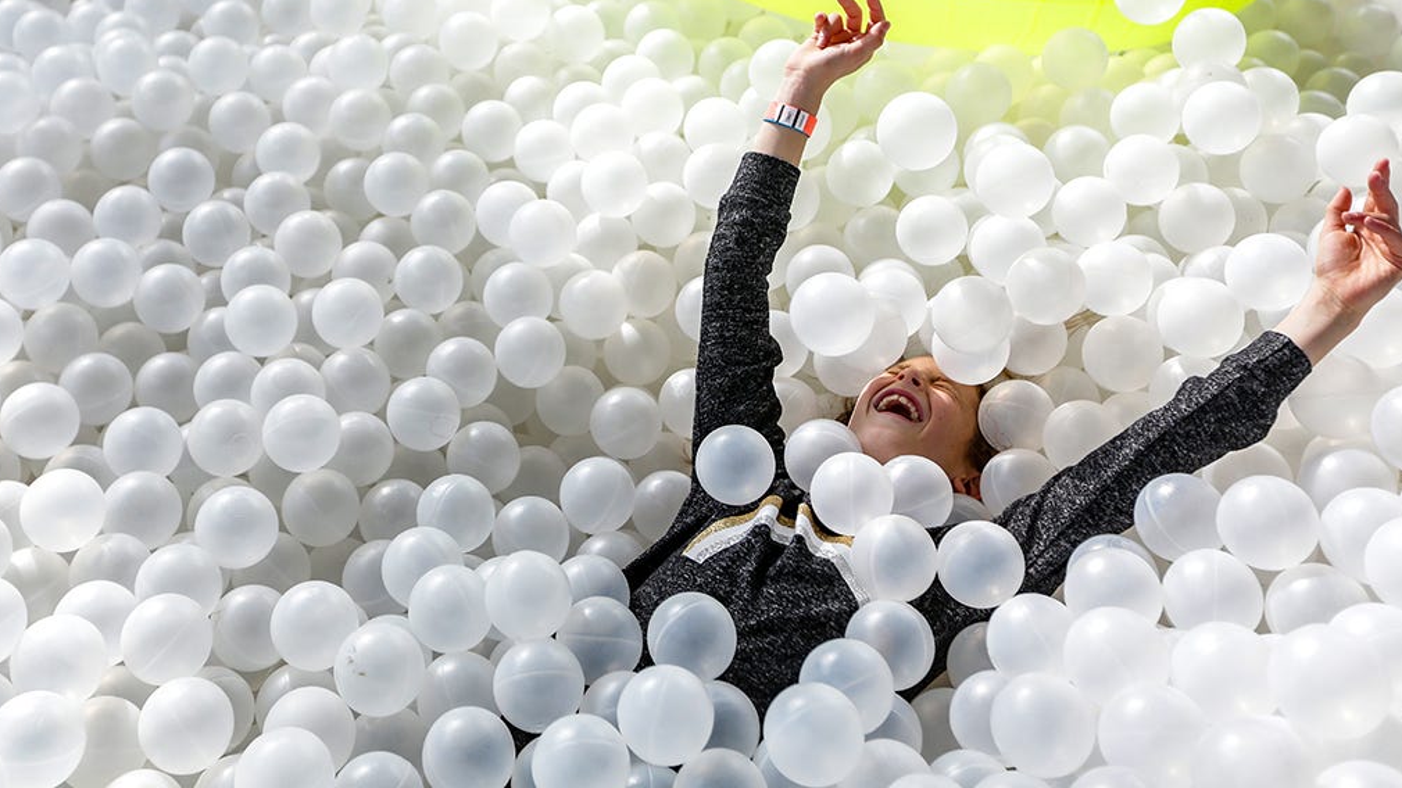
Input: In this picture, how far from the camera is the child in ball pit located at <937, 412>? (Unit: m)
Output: 1.90 m
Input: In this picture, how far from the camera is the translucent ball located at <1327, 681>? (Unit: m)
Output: 1.52 m
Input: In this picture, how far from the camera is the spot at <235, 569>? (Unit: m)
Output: 1.83 m
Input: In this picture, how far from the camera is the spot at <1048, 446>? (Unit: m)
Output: 1.88 m
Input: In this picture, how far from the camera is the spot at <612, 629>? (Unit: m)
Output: 1.70 m
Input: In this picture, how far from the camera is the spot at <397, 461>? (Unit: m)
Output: 1.96 m
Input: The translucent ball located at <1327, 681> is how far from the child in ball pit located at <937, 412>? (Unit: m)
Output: 0.46 m
